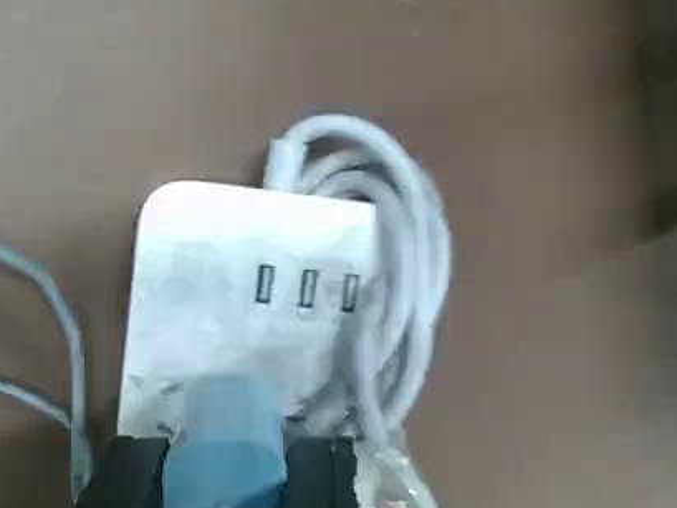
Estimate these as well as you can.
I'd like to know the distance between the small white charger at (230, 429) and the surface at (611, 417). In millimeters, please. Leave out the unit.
251
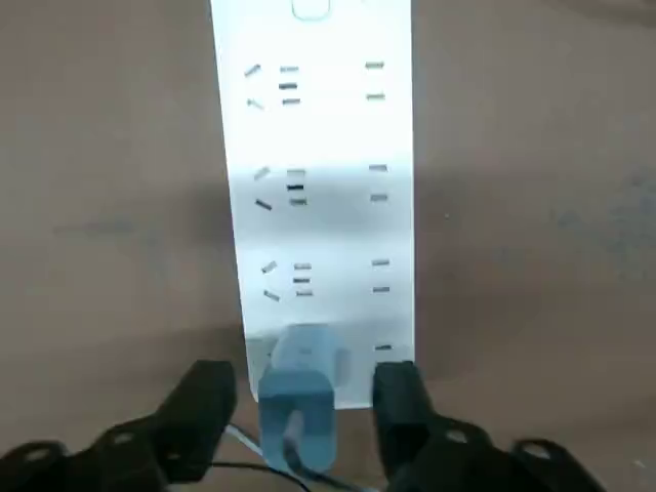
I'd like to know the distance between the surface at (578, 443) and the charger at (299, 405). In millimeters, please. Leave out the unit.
190
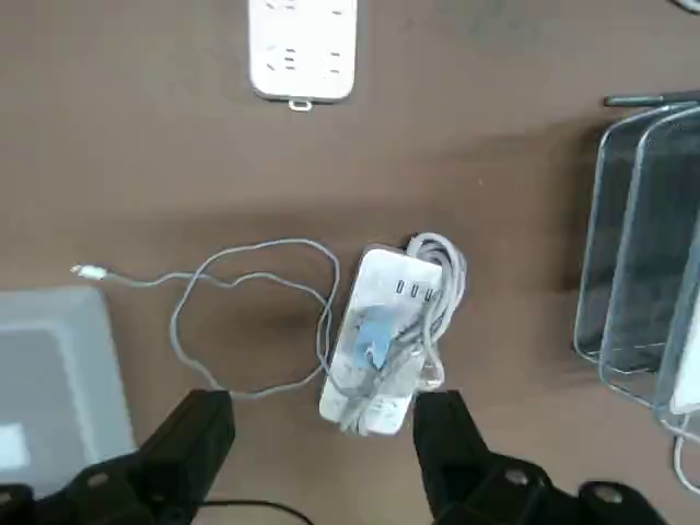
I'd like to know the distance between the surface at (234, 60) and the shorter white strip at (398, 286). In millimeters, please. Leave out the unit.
233
